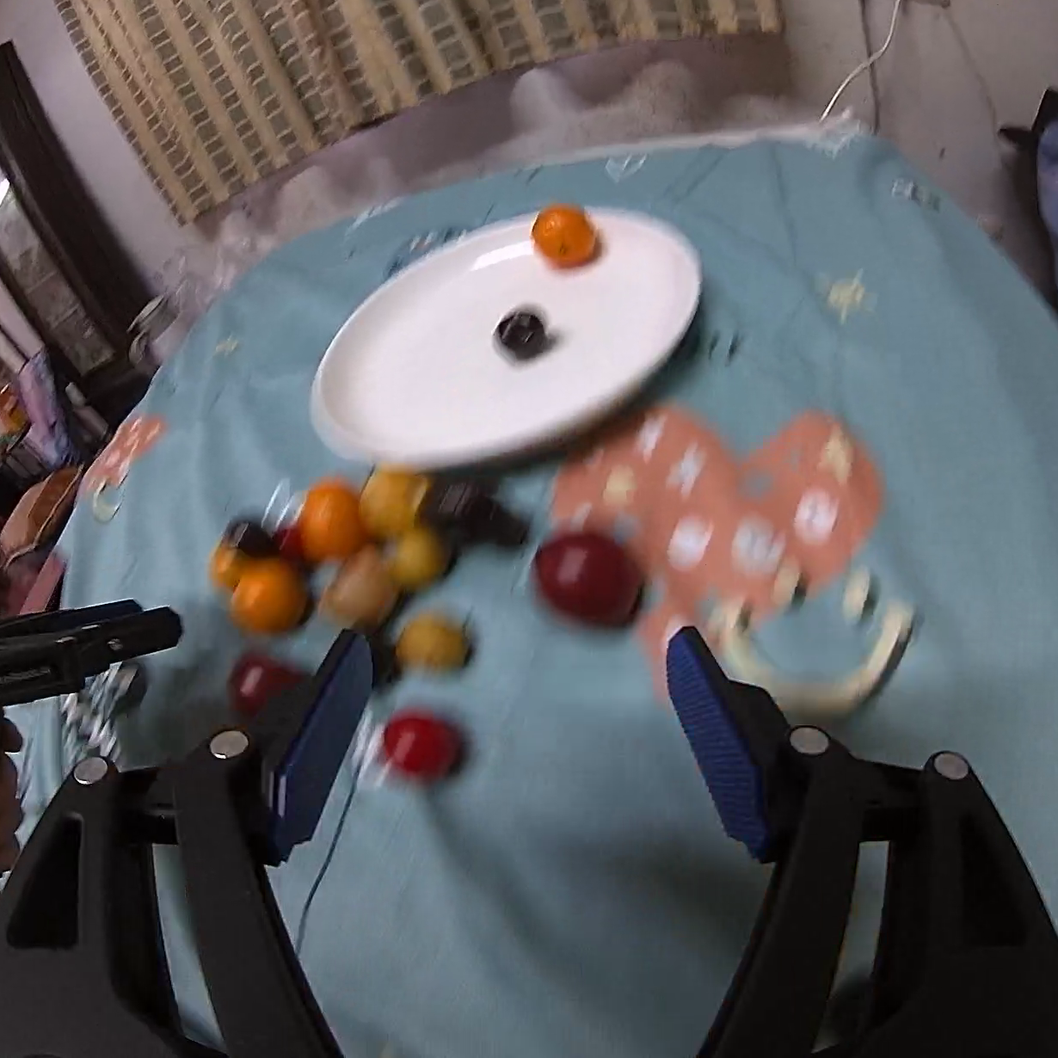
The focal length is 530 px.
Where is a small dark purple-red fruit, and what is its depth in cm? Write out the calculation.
Pixel: (588, 578)
Opposite edges: (534, 559), (640, 594)
Size in pixels = sqrt((640 - 534)^2 + (594 - 559)^2) = 112 px
Real size ≈ 4.2 cm
Distance = focal length * real size / size in pixels = 530 * 4.2 / 112 = 19.9 cm
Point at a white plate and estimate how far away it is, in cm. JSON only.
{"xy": [416, 384], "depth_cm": 34.4}
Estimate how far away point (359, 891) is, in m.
0.17
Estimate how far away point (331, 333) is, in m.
0.44
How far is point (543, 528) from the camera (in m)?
0.24
